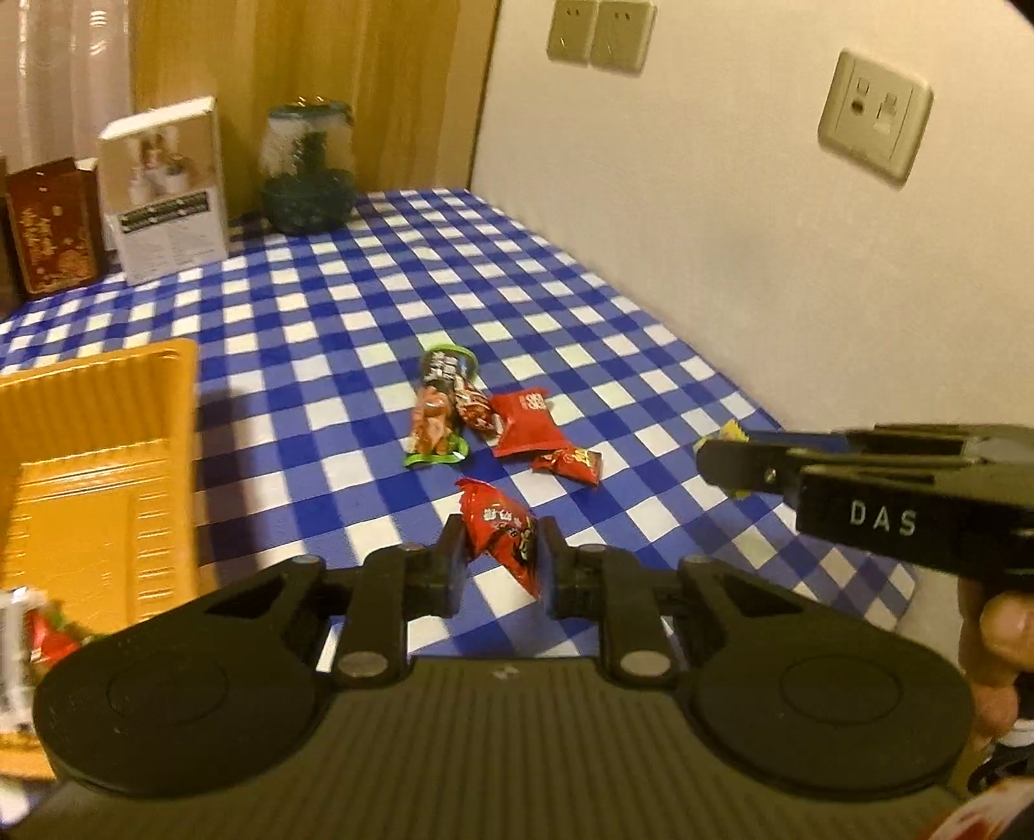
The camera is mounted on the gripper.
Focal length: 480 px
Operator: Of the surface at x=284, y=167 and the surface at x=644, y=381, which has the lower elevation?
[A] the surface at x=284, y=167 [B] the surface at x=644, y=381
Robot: B
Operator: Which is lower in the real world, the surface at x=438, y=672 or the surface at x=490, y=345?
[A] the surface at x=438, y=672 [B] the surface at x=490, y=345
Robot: B
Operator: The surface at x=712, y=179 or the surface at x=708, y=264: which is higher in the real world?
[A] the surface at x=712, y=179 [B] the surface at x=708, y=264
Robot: A
